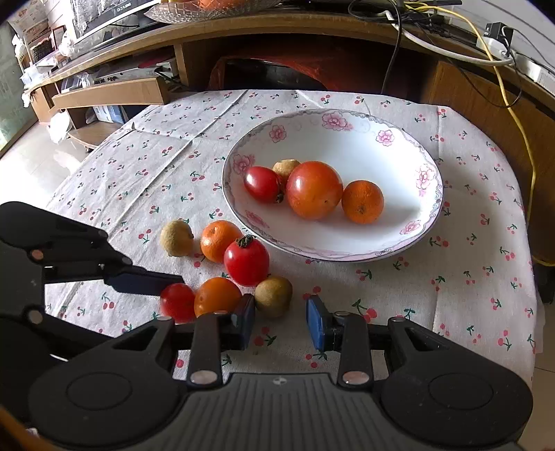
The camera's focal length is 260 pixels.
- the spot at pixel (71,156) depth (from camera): 1.03 m
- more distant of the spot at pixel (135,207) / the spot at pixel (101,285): The spot at pixel (135,207)
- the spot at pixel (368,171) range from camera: 0.23 m
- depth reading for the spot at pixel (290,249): 0.16 m
